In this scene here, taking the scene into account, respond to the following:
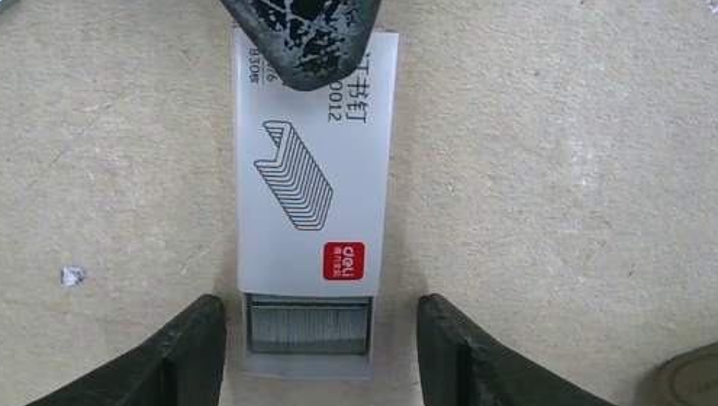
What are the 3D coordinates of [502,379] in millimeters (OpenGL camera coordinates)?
(21, -26, -91)

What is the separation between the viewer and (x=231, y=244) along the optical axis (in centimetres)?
14.6

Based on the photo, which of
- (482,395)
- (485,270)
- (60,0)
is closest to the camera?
(482,395)

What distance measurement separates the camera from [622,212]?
14.8 centimetres

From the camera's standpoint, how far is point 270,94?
4.79 inches

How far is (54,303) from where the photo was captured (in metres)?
0.148

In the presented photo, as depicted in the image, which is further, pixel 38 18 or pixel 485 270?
pixel 485 270

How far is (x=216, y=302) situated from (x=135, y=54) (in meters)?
0.055

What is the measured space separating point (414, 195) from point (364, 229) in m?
0.018

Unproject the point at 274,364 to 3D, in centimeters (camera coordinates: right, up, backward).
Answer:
(-1.9, -3.7, -14.1)

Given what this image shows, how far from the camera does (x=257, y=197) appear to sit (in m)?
0.128

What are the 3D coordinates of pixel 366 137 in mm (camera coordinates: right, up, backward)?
(1, 13, -126)

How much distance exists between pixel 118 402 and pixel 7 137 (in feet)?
0.275

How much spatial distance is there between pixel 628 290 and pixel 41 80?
143mm

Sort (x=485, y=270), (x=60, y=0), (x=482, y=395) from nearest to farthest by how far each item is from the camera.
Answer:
(x=482, y=395), (x=60, y=0), (x=485, y=270)

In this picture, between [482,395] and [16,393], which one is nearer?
[482,395]

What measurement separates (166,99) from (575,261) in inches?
3.96

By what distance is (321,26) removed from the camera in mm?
97

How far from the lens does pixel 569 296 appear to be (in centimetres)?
15.3

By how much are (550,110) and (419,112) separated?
2.8cm

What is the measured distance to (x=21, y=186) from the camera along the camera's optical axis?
139mm

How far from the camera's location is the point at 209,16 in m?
0.131
